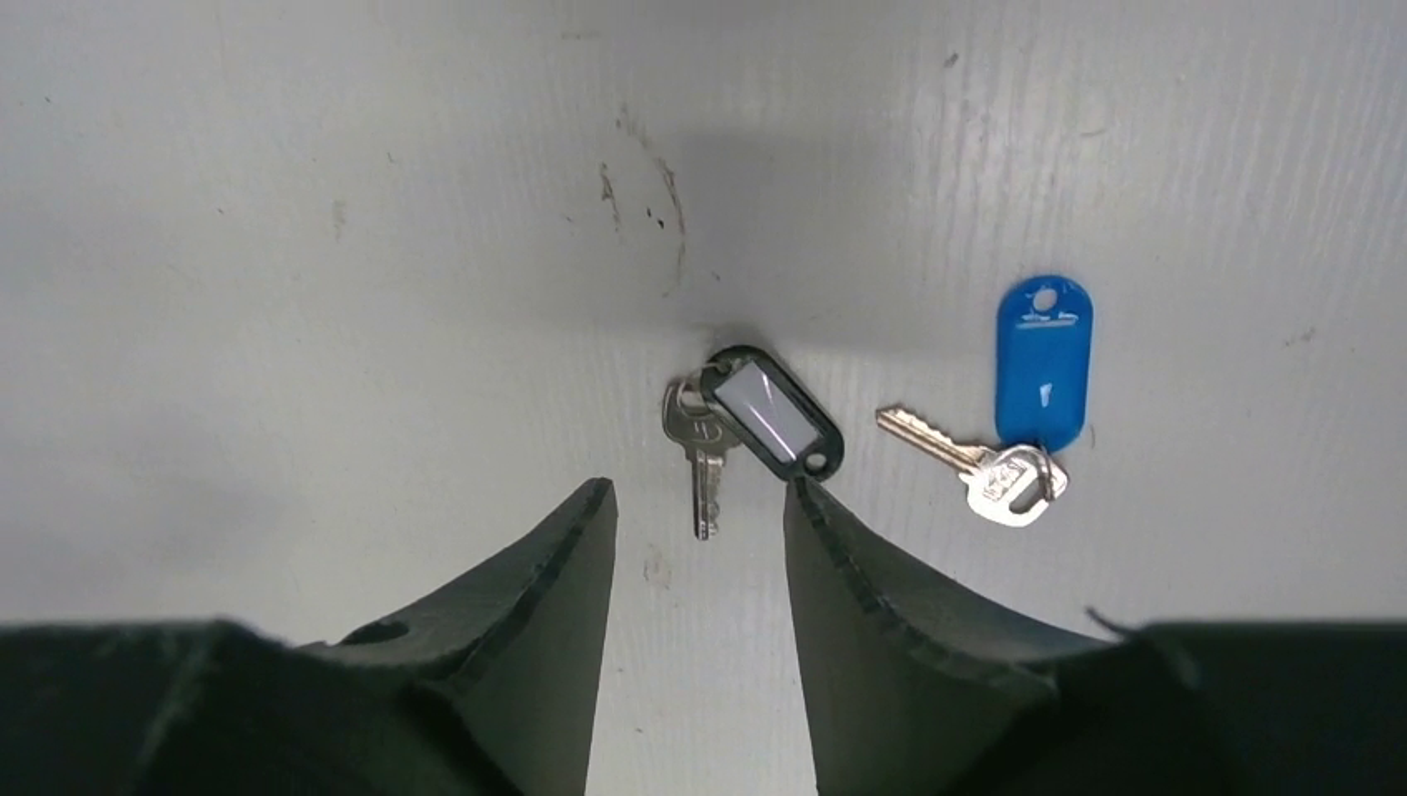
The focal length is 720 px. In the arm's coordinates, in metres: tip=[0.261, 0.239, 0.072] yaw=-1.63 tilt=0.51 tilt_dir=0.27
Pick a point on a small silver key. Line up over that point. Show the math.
Small silver key: at (999, 473)
Going straight down, the gripper lands at: (733, 398)
Offset right in the image ~ 0.073 m
Offset up in the image ~ -0.018 m
Image right, in the arm's axes = (cos(yaw), sin(yaw)) = (cos(-1.63), sin(-1.63)) = (-0.059, -0.998)
Image up, in the arm's axes = (-sin(yaw), cos(yaw)) = (0.998, -0.059)
Move = offset right * image right + offset up * image up = 0.073 * (-0.059, -0.998) + (-0.018) * (0.998, -0.059) = (-0.022, -0.072) m
Target = tip + move = (0.261, 0.239) + (-0.022, -0.072) = (0.239, 0.167) m
Length of the move = sqrt((-0.022)**2 + (-0.072)**2) = 0.075 m
Lined up before the move (within 0.02 m)? 0.075 >= 0.02, so no
